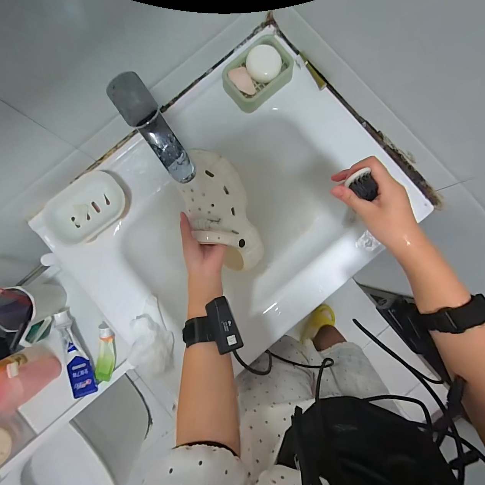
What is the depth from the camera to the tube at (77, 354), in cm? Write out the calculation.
Edges: (63, 309), (86, 396)
Real size parallel to the image plane ≈ 19.8 cm
Size in pixels = √((86 - 63)² + (396 - 309)²) = 90 px
Focal length ≈ 260 px
Depth = focal length · real size / size in pixels = 260 · 19.8 / 90 = 57.2 cm
